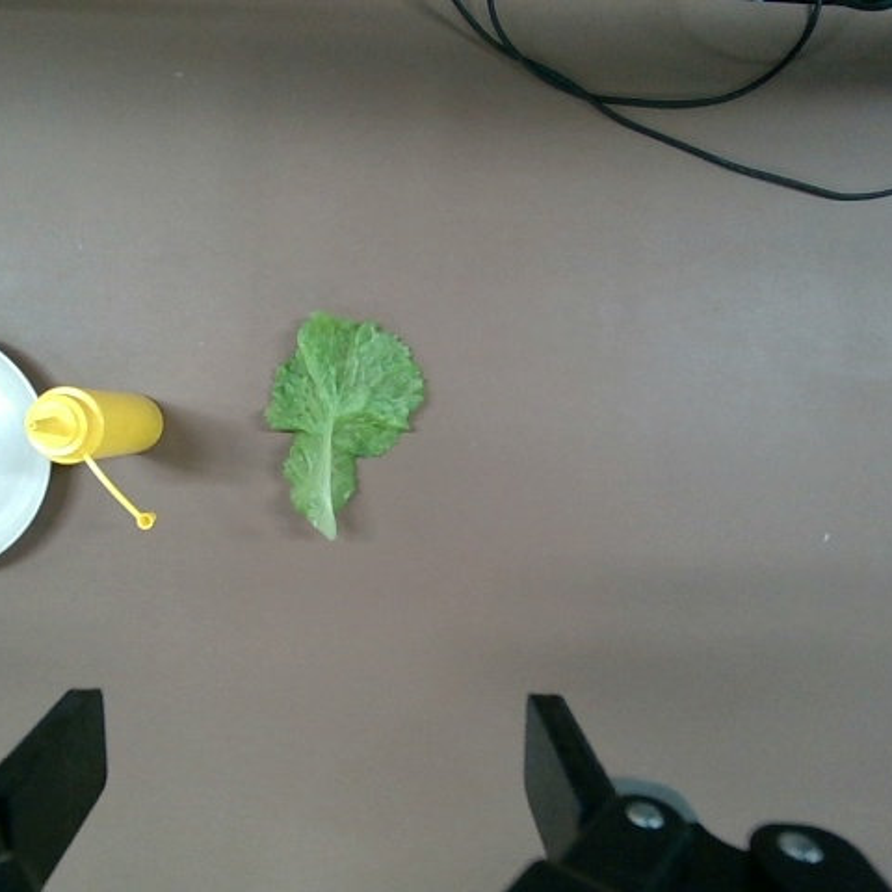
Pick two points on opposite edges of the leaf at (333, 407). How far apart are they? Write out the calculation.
Real size ≈ 14.0 cm
Edges: (286, 477), (386, 332)
Apparent size = √((386 - 286)² + (477 - 332)²) = 176 px
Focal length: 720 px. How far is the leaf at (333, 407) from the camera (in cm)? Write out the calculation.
Depth = focal length · real size / apparent size = 720 · 14.0 / 176 = 57.3 cm
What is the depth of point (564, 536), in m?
0.591
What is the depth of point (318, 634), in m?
0.596
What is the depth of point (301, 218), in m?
0.573
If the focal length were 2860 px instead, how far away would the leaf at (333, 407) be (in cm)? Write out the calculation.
Depth = focal length · real size / apparent size = 2860 · 14.0 / 176 = 227.5 cm
